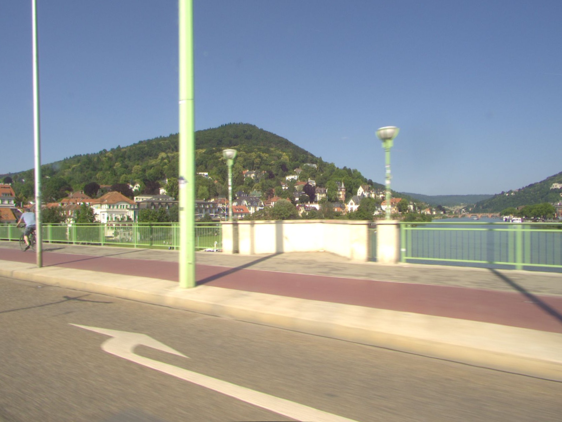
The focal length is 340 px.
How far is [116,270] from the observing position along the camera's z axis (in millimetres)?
8727

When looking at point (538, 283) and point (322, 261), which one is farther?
point (322, 261)

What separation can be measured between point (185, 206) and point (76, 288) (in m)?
3.36

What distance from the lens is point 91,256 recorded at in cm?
1167

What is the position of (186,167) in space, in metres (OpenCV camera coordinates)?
(-1.84, -0.80, 6.65)

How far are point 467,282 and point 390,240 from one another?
8.46ft

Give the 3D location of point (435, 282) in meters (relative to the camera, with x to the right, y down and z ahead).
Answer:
(3.00, 1.34, 6.80)

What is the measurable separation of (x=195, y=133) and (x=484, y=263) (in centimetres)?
715

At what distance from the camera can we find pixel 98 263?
32.6 feet

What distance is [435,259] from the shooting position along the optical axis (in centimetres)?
877

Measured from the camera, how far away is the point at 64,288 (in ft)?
24.9

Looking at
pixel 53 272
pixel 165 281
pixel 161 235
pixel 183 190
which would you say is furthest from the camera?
pixel 161 235

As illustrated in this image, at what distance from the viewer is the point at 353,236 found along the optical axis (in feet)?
31.6

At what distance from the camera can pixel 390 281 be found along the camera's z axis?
22.8 feet

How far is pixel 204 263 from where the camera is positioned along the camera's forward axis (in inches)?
374

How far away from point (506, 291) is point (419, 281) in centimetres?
142

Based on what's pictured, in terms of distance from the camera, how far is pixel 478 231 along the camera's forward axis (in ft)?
27.3

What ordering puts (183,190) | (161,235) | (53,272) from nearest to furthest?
(183,190)
(53,272)
(161,235)

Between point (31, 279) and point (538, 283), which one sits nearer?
point (538, 283)

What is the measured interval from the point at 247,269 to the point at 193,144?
3295 mm

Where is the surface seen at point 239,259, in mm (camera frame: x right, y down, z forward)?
(-1256, 1399, 10322)

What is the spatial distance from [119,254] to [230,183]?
15.6 ft

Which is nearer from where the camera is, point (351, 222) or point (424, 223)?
point (424, 223)
